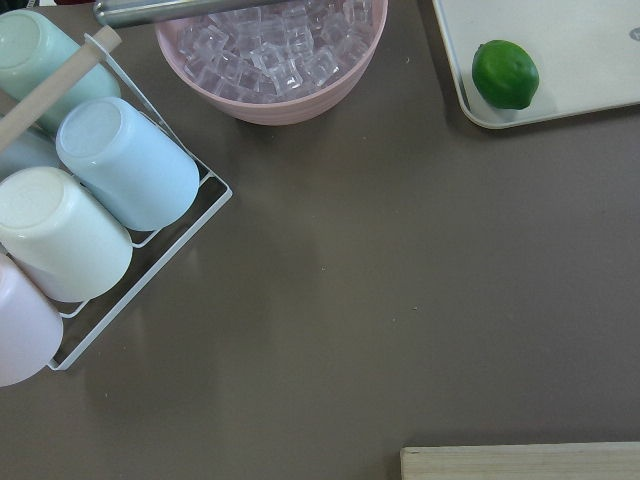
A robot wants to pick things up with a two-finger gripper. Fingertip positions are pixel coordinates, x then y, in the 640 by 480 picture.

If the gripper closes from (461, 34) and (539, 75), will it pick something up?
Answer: No

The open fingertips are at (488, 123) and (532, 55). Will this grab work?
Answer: Yes

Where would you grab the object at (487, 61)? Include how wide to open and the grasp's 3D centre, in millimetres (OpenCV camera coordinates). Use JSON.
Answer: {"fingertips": [[459, 88], [541, 79]], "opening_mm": 79, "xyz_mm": [175, -154, 450]}

